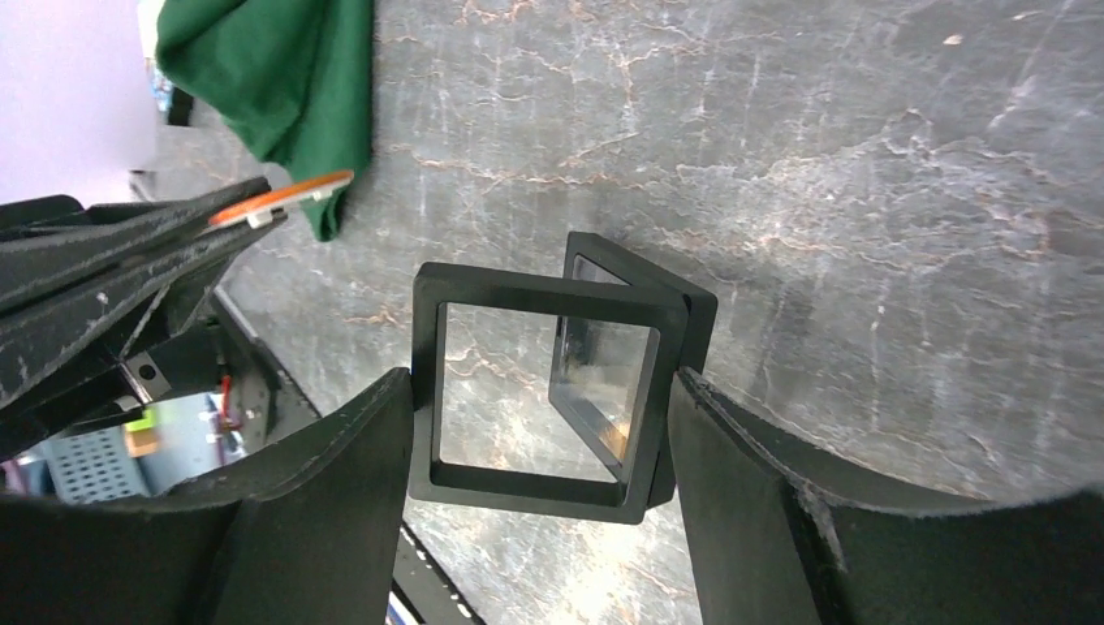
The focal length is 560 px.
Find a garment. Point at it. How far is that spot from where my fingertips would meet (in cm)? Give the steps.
Where the fingertips would meet: at (543, 377), depth ≈ 15.0 cm
Garment: at (270, 57), depth ≈ 29.7 cm
Ahead = object depth - fingertip depth = 29.7 - 15.0 = 14.7 cm
Right of the fingertips ≈ -14.7 cm
Down from the fingertips ≈ -15.3 cm
Distance = √(ahead² + right² + down²) = √(14.7² + (-14.7)² + (-15.3)²) = 25.8 cm
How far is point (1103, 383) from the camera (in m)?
0.123
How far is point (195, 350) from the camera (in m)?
0.451
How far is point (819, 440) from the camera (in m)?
0.166
